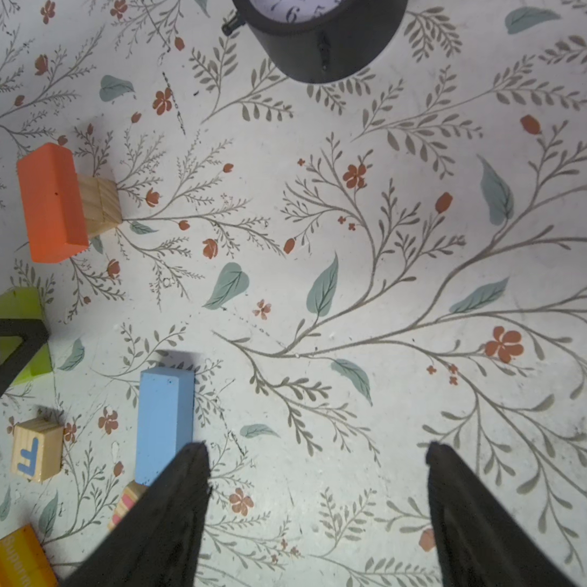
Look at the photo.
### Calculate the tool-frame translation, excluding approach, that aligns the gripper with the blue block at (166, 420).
8.6 cm to the left and 8.3 cm down.

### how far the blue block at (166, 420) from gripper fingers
Roughly 14.7 cm.

